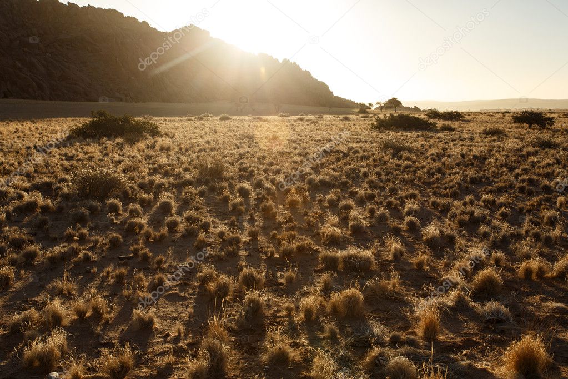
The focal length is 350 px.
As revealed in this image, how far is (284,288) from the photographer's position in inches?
321

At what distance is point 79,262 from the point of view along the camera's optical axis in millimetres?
8984

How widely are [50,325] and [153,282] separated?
7.55 ft

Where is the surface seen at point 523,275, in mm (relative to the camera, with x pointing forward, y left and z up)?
(8289, -5711, -2056)

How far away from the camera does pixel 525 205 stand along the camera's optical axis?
1395 cm

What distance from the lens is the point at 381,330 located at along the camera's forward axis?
6.23 metres

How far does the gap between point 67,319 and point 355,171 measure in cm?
1673

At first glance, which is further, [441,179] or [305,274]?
[441,179]

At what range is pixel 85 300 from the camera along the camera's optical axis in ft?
23.9

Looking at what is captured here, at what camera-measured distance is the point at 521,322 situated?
648 centimetres

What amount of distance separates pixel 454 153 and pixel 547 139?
26.8 ft

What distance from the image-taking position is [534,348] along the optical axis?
503cm

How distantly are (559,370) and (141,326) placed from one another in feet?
22.4

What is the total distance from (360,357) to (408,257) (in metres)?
5.01

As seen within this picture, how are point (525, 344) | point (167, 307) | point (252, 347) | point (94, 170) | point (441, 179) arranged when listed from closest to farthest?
point (525, 344) < point (252, 347) < point (167, 307) < point (94, 170) < point (441, 179)

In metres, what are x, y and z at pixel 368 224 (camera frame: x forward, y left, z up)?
(12.62, -3.08, -1.28)

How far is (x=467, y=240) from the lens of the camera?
10914 millimetres

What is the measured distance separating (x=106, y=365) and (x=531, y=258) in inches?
392

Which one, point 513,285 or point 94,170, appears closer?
point 513,285

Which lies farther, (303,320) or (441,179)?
(441,179)

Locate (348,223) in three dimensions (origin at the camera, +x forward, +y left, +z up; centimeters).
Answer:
(1245, -232, -122)

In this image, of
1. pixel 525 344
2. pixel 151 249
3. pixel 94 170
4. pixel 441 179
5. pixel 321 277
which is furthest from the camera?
pixel 441 179

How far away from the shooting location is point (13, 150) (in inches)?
853
